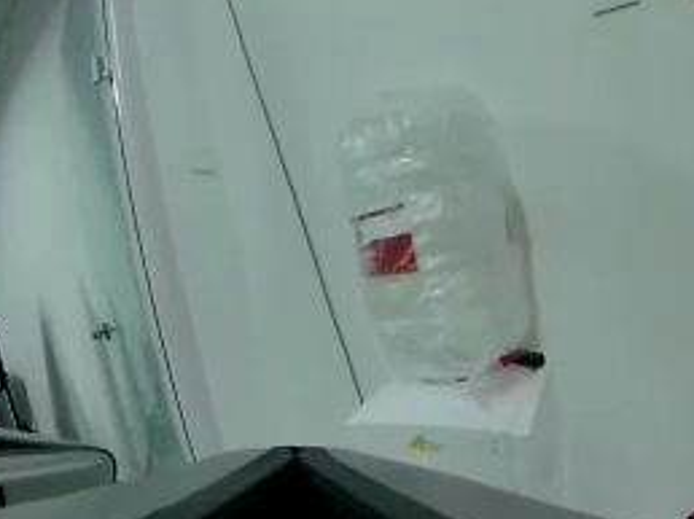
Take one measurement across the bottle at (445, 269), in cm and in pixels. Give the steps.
Real size ~ 42.3 cm
Endpoints: (414, 94), (465, 377)
Size in the image = sqrt((465 - 414)**2 + (377 - 94)**2) = 288 px
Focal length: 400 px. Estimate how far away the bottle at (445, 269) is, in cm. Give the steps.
Depth = focal length * real size / size in the image = 400 * 42.3 / 288 = 58.8 cm
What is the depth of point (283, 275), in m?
1.031
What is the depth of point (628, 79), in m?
0.553
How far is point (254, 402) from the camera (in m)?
1.051
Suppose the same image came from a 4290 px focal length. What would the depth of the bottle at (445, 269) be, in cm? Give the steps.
Depth = focal length * real size / size in the image = 4290 * 42.3 / 288 = 630.1 cm
